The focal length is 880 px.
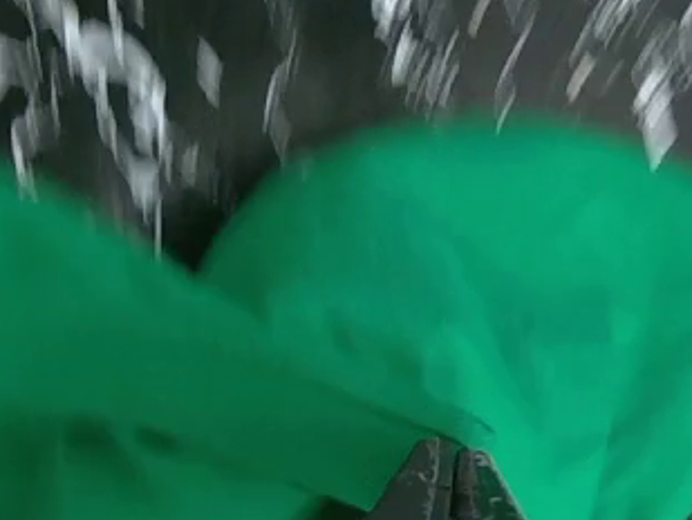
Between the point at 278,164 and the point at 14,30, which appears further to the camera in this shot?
the point at 278,164

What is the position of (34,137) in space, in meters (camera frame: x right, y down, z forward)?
(-0.084, -0.032, 0.256)

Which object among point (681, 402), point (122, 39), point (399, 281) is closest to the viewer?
point (399, 281)

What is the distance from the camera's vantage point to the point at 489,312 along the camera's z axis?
0.255 m

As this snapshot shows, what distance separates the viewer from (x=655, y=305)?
11.58 inches

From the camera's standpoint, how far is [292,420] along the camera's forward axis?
0.202 meters

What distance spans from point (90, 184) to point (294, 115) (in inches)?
2.59

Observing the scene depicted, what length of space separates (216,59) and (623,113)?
0.161 m

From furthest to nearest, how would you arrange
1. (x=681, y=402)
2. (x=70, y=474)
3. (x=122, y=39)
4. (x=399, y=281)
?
(x=681, y=402) → (x=122, y=39) → (x=399, y=281) → (x=70, y=474)

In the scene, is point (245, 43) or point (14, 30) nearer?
point (14, 30)

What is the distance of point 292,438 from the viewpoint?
20.1cm

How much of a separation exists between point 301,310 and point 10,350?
70mm

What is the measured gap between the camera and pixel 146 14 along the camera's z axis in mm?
269

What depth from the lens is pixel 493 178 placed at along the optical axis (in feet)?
0.901

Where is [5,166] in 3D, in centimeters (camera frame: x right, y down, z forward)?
(-9.1, -2.4, 25.3)

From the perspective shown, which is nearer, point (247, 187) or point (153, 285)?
point (153, 285)

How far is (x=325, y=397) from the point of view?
0.202 m

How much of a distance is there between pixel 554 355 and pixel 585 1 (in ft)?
0.480

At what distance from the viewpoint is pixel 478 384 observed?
235mm

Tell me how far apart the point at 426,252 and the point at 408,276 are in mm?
11

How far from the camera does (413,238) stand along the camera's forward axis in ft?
0.818

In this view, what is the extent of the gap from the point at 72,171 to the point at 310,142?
72mm

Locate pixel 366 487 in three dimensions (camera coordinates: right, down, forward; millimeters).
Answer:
(5, 51, 195)
